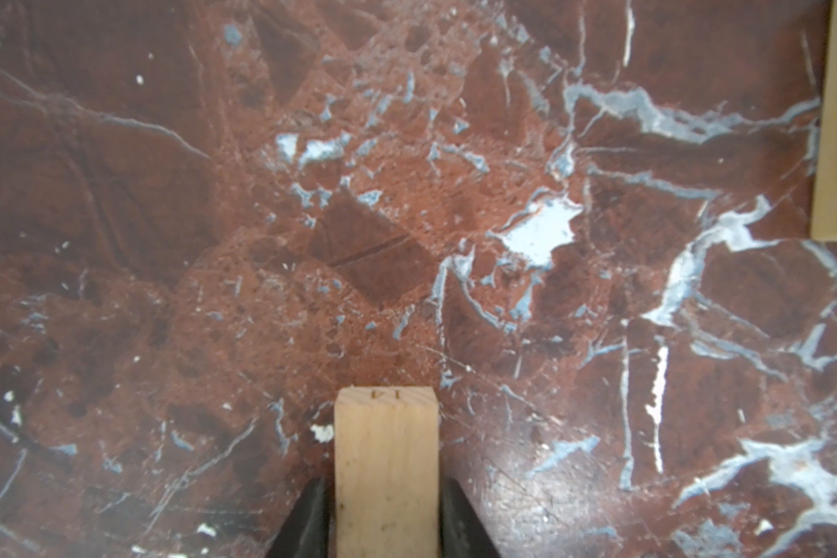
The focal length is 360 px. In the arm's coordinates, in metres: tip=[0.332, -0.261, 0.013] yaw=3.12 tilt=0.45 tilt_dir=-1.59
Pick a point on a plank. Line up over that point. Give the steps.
Plank: at (385, 439)
Where the gripper would land: (385, 505)
Offset right in the picture ≈ 0.001 m
Offset up in the picture ≈ 0.020 m
Picture right, in the arm's axes = (cos(yaw), sin(yaw)) = (cos(3.12), sin(3.12)) = (-1.000, 0.022)
Picture up, in the arm's axes = (-sin(yaw), cos(yaw)) = (-0.022, -1.000)
Move = offset right * picture right + offset up * picture up = 0.001 * (-1.000, 0.022) + 0.020 * (-0.022, -1.000) = (-0.001, -0.020) m
New position = tip + move = (0.332, -0.261) + (-0.001, -0.020) = (0.331, -0.281) m
Distance to move = sqrt((-0.001)^2 + (-0.020)^2) = 0.02002 m
Lined up before moving (within 0.02 m)? 0.02002 >= 0.02, so no
